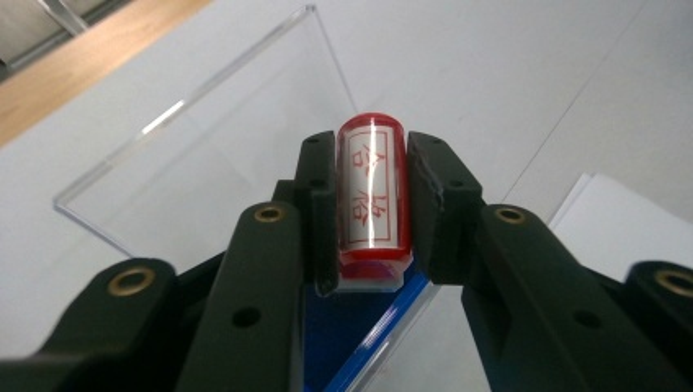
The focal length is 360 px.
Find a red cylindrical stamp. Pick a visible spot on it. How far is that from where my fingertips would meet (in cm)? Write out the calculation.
Where the fingertips would meet: pixel (362, 180), depth ~ 10.8 cm
Red cylindrical stamp: pixel (371, 154), depth ~ 10.4 cm
Forward = object depth - fingertip depth = 10.4 - 10.8 = -0.4 cm
Right of the fingertips ~ 0.3 cm
Down from the fingertips ~ -0.8 cm
Distance = sqrt(forward**2 + right**2 + down**2) = sqrt((-0.4)**2 + 0.3**2 + (-0.8)**2) = 0.9 cm
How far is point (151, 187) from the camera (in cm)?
16.8
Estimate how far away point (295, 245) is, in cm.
7.0
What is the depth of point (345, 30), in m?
0.292
